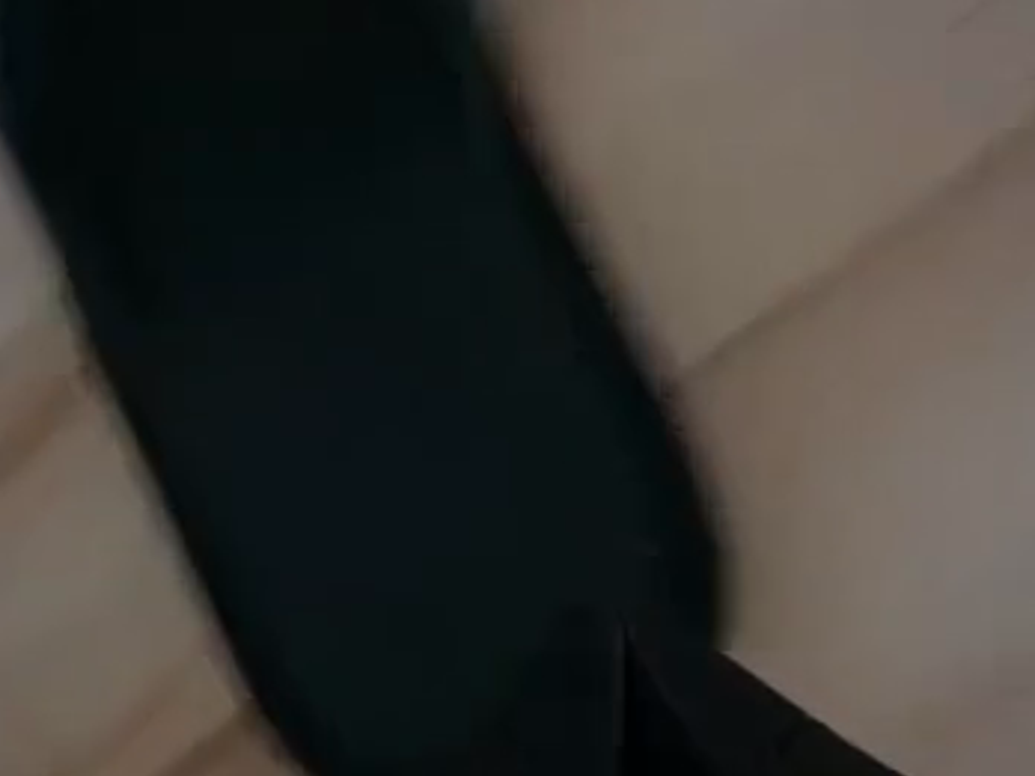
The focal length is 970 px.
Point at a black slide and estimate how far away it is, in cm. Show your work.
Pixel: (388, 396)
Endpoints: (119, 397), (550, 202)
Size in pixels = sqrt((550 - 119)**2 + (397 - 202)**2) = 473 px
Actual size ~ 8.9 cm
Distance = focal length * actual size / size in pixels = 970 * 8.9 / 473 = 18.3 cm
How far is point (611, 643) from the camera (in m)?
0.09
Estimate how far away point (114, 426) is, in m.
0.19
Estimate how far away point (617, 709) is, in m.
0.08
